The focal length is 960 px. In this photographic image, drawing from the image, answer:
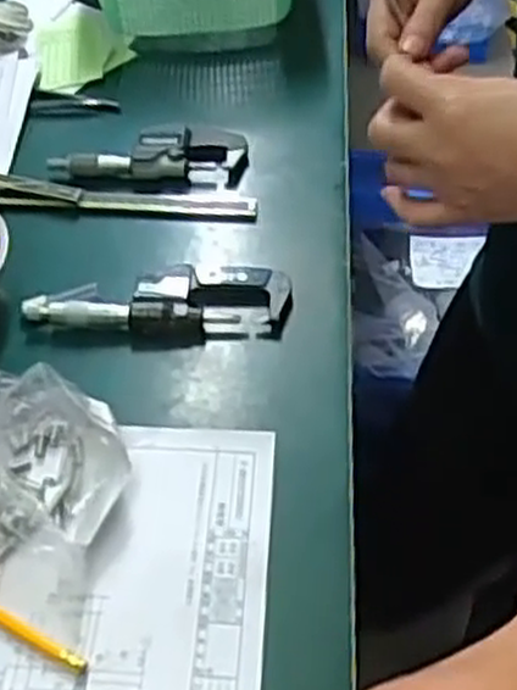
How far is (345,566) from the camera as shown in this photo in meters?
0.571

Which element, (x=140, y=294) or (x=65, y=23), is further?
(x=65, y=23)

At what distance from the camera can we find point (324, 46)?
856mm

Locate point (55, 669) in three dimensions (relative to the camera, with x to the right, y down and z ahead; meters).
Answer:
(-0.107, 0.170, 0.527)

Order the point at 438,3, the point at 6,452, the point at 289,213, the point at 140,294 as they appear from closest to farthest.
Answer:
the point at 438,3
the point at 6,452
the point at 140,294
the point at 289,213

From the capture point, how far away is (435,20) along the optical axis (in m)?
0.533

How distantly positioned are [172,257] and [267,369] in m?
0.127

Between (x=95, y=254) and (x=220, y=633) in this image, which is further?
(x=95, y=254)

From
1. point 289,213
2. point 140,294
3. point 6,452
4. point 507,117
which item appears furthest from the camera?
point 289,213

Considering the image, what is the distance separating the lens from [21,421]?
0.604 meters

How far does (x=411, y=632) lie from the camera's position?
1.118 m

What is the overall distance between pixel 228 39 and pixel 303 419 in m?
0.409

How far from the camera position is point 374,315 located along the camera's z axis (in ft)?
3.437

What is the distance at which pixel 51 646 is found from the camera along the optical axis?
53.5cm

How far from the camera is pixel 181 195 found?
73.6cm

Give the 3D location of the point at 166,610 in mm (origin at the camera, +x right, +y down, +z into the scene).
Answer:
(-51, 144, 545)

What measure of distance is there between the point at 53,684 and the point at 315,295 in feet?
1.001

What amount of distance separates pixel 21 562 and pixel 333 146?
416 mm

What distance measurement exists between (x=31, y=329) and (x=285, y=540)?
0.229 meters

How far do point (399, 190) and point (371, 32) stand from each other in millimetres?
102

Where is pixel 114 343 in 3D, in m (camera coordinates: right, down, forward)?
(-0.099, -0.002, 0.660)

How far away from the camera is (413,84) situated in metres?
0.475

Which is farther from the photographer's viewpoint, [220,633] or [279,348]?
[279,348]
